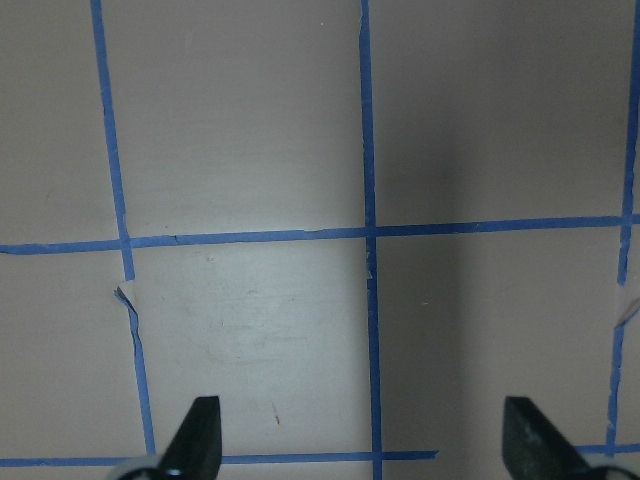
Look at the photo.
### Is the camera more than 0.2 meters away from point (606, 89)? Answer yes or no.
Yes.

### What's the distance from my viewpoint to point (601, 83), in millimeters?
Approx. 417 millimeters.

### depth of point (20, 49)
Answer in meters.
Approx. 0.427 meters.

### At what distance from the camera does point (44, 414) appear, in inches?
Approx. 19.4 inches.

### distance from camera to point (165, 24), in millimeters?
Approx. 419 millimeters.

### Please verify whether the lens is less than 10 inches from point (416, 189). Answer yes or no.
No.

